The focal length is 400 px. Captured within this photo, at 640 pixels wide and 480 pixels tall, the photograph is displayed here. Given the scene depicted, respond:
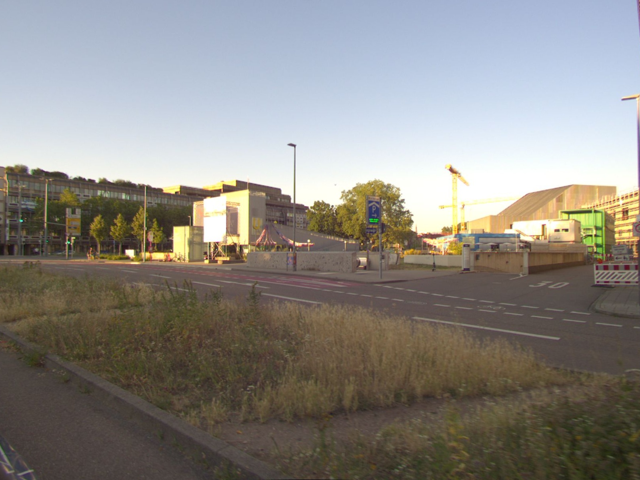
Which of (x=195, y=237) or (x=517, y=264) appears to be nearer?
(x=517, y=264)

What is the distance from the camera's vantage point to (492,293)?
15.7 m

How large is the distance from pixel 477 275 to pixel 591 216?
184 ft

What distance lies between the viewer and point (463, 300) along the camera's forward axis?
13.6 m

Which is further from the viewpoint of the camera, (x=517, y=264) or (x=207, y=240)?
(x=207, y=240)

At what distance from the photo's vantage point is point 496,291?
16.2 m

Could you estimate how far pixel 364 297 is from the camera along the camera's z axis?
13330 mm

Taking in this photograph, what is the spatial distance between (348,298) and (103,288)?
23.2 ft

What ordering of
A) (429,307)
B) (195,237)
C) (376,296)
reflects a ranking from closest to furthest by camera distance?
(429,307), (376,296), (195,237)

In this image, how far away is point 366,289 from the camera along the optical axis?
54.3ft

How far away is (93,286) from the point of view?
10.8 m

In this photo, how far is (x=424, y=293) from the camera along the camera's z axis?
15.2 m

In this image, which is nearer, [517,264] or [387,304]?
[387,304]

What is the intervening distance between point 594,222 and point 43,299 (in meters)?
79.0

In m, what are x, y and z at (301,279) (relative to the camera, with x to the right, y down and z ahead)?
(-1.04, 2.08, 21.92)

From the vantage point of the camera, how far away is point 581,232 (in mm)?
57299

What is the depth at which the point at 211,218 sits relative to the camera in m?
42.8

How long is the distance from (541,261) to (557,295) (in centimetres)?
1728

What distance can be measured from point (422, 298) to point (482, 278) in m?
10.9

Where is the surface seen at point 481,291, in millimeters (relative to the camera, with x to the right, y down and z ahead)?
(6568, 2009, 16404)

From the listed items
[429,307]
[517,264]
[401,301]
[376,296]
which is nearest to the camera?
[429,307]

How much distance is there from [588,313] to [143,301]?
11356 mm

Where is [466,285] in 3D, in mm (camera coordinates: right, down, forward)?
(6841, 2076, 18826)
